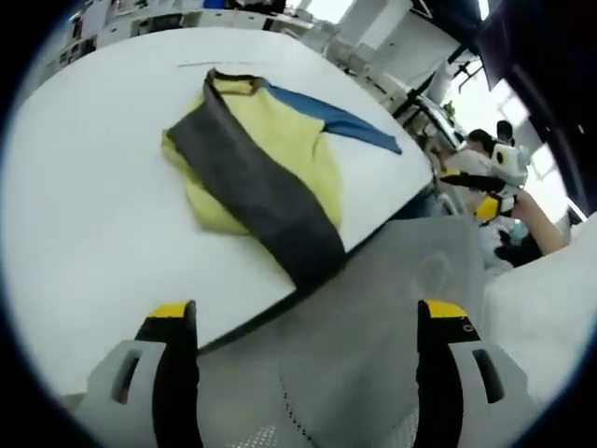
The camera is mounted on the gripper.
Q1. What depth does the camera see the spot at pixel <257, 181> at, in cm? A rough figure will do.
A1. 23 cm.

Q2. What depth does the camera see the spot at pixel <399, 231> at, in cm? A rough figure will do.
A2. 32 cm.

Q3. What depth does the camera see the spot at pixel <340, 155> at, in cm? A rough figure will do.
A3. 38 cm.

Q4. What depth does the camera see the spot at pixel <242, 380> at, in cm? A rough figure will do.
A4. 15 cm.

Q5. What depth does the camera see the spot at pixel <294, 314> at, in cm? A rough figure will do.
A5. 23 cm.

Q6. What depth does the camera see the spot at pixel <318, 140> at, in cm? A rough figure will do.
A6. 33 cm.

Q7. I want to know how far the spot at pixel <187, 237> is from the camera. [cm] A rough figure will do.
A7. Roughly 19 cm.

